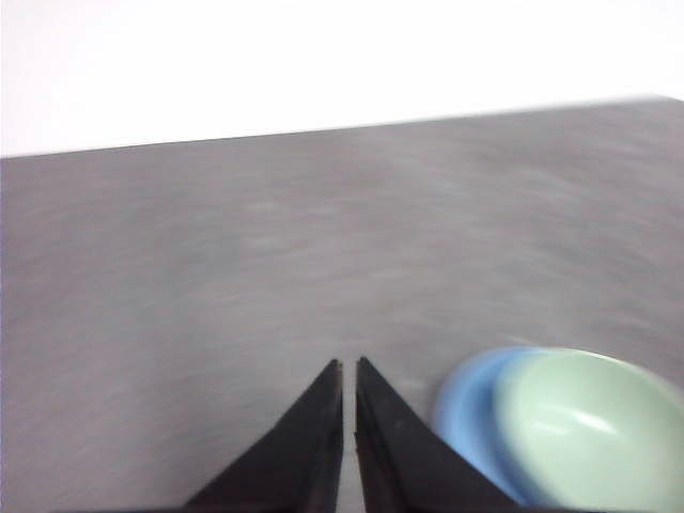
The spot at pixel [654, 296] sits 52.0 cm from the camera.
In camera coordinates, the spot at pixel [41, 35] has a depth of 56.6 cm.
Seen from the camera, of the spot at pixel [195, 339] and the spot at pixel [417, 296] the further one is the spot at pixel [417, 296].
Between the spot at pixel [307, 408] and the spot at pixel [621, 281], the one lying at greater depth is the spot at pixel [621, 281].
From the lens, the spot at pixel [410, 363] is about 42.2 cm away.
